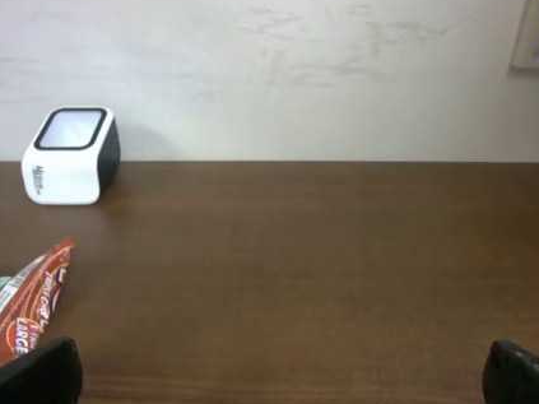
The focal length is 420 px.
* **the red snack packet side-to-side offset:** 20 centimeters left
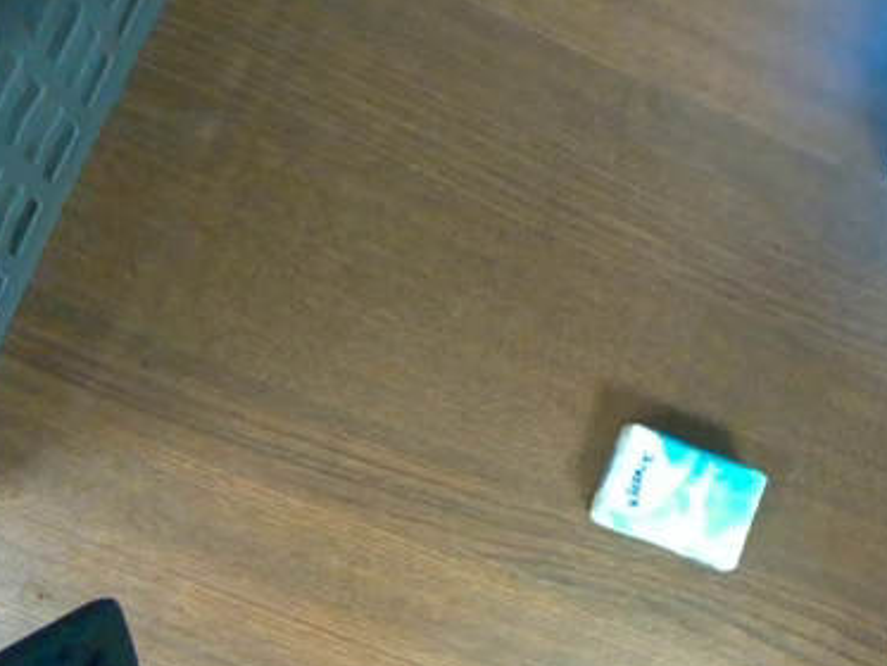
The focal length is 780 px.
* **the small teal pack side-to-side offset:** 8 centimeters right
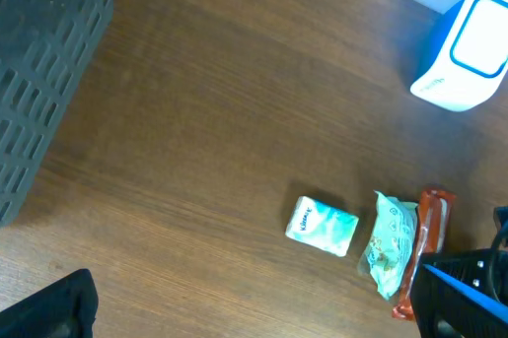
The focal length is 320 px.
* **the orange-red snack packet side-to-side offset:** 24 centimeters right
